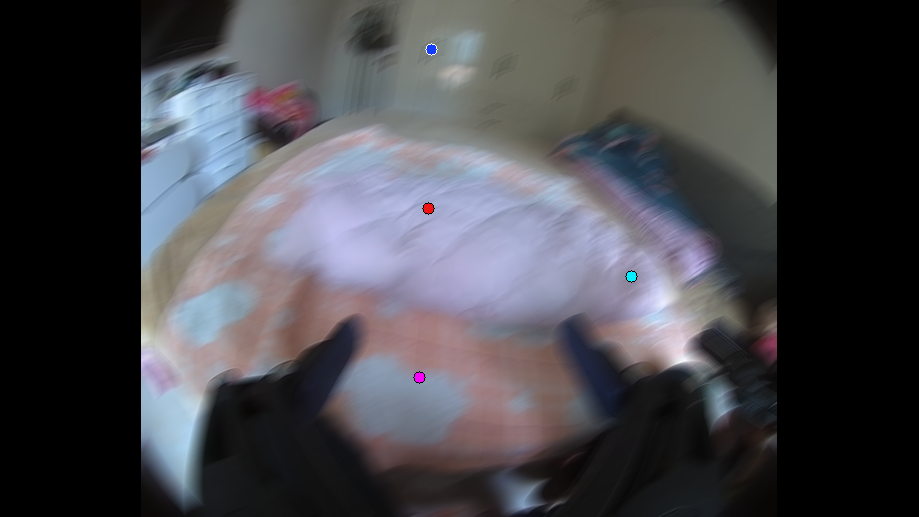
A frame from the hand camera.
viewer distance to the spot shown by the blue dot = 1931 millimeters
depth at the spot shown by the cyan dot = 312 millimeters
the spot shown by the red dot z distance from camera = 278 millimeters
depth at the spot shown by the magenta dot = 228 millimeters
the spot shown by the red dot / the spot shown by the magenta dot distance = 187 millimeters
